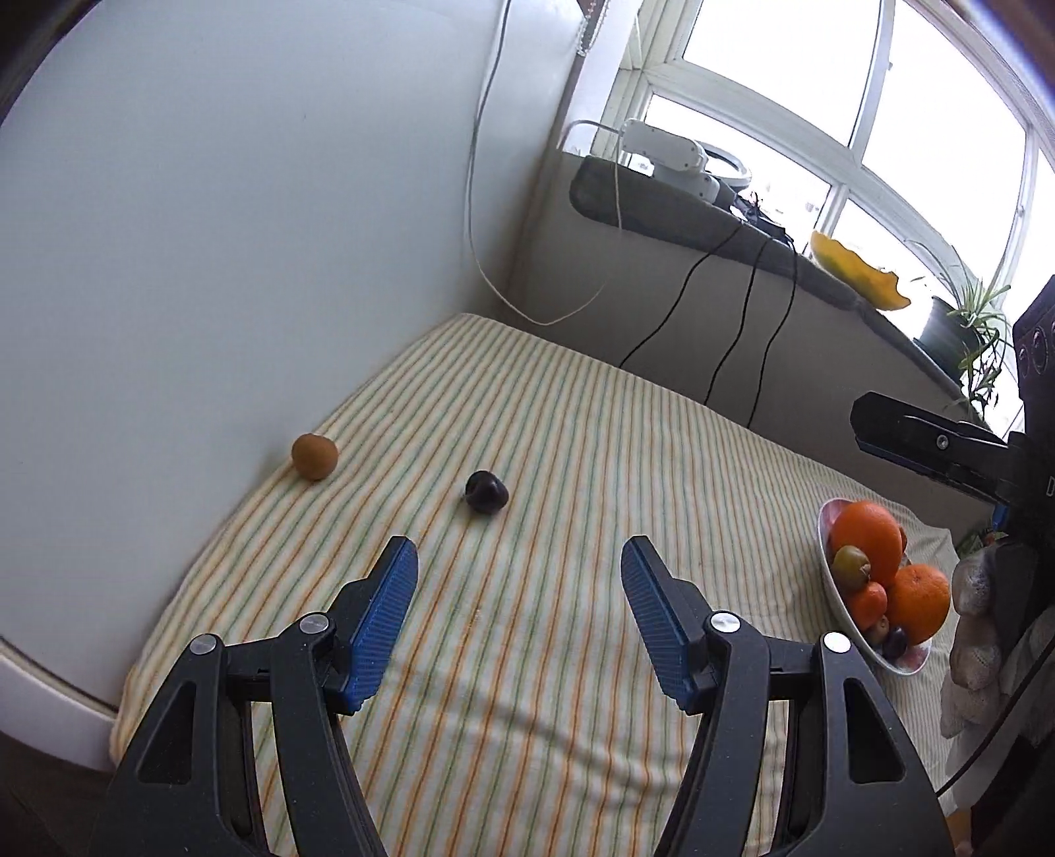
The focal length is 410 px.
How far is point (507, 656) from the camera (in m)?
0.161
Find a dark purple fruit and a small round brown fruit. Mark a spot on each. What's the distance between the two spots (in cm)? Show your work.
Dark purple fruit: at (485, 492), depth ~ 21.7 cm
Small round brown fruit: at (313, 453), depth ~ 20.0 cm
Gap across the image ~ 9.6 cm
Depth gap = 21.7 - 20.0 = 1.7 cm
Total distance = sqrt(gap across the image**2 + depth gap**2) = sqrt(9.6**2 + 1.7**2) = 9.7 cm
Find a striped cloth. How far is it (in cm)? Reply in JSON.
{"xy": [518, 727], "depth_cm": 13.6}
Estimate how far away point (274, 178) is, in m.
0.119
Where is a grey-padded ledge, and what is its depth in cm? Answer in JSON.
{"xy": [661, 212], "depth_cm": 43.1}
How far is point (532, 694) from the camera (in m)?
0.149
